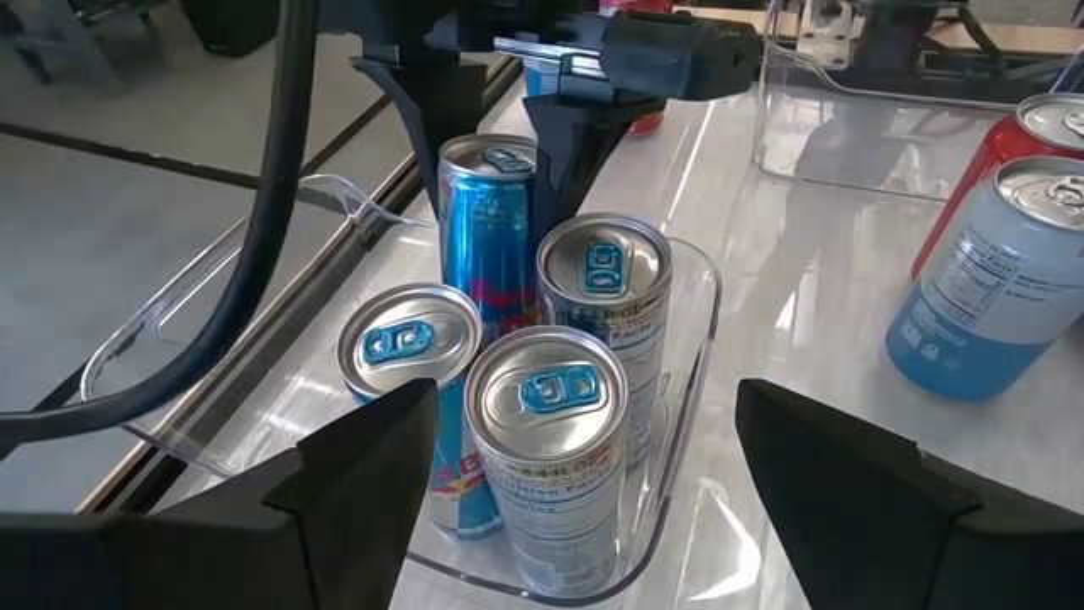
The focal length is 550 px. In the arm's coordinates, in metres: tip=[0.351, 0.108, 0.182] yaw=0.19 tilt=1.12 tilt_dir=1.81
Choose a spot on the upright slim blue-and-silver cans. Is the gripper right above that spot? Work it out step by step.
Upright slim blue-and-silver cans: pixel (527, 407)
Spot straight below the gripper: below the picture
Offset right in the picture ≈ -0.022 m
Offset up in the picture ≈ 0.036 m
Picture right, in the arm's axes = (cos(yaw), sin(yaw)) = (cos(0.19), sin(0.19)) = (0.982, 0.189)
Picture up, in the arm's axes = (-sin(yaw), cos(yaw)) = (-0.189, 0.982)
Move = offset right × picture right + offset up × picture up = -0.022 × (0.982, 0.189) + 0.036 × (-0.189, 0.982) = (-0.028, 0.031) m
Target = tip + move = (0.351, 0.108) + (-0.028, 0.031) = (0.323, 0.139) m
Length of the move = √((-0.028)² + 0.031²) = 0.042 m
Lined up (within 0.02 m)? 0.042 ≥ 0.02, so no
